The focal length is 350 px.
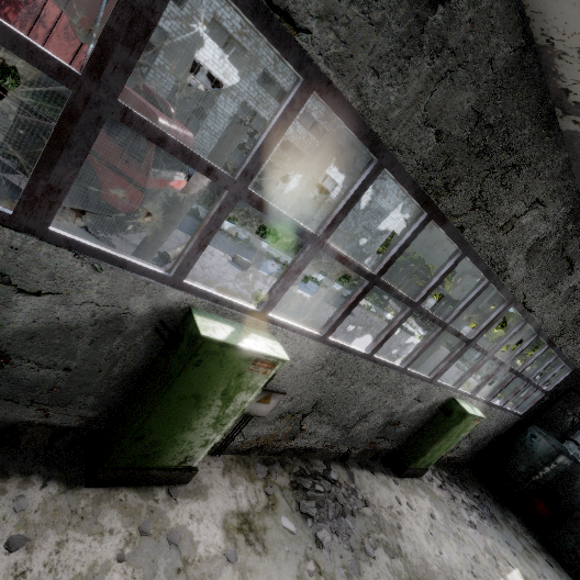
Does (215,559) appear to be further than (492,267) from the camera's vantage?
No

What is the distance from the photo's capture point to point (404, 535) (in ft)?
24.7

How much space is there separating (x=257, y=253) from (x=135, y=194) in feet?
42.6

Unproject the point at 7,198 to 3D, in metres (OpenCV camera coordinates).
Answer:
(-6.77, -2.19, 7.92)

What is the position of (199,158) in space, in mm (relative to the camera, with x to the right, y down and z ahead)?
(-809, -1161, 3030)

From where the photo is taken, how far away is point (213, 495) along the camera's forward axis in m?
5.16

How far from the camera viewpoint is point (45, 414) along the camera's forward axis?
3.80 m

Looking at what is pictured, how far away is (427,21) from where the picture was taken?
324 cm

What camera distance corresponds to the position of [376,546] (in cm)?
666

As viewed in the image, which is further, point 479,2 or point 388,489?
point 388,489

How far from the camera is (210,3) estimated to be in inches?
824

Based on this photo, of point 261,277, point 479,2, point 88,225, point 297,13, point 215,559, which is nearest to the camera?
point 297,13

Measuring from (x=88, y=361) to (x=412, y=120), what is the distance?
4.31 metres

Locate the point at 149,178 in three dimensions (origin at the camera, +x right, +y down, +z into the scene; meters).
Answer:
(-3.17, -2.51, 7.66)

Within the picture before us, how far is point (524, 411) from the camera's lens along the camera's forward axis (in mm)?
13447

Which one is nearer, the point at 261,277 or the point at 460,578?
the point at 460,578

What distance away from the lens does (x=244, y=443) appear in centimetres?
602

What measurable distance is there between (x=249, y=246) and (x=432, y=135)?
16.9m

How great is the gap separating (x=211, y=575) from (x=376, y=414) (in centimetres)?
452

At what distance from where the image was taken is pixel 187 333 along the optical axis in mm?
3714

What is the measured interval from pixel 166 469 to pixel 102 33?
474 cm

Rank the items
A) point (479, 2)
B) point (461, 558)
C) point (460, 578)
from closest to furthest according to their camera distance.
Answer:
point (479, 2) < point (460, 578) < point (461, 558)

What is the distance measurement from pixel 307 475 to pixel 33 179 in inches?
262
